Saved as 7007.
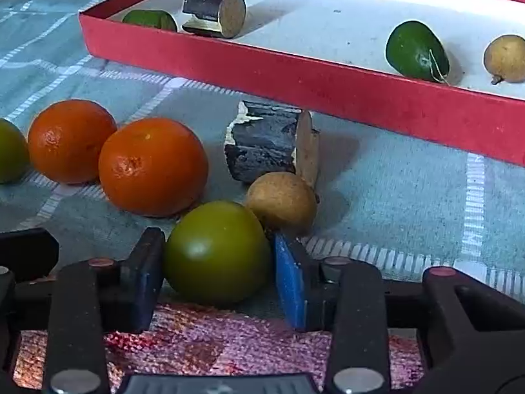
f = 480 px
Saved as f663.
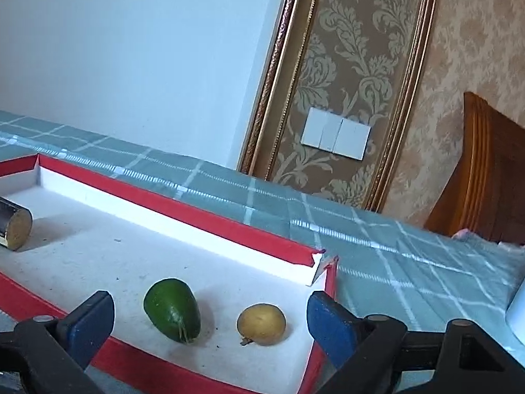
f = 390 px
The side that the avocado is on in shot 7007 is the right.
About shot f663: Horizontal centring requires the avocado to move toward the right.
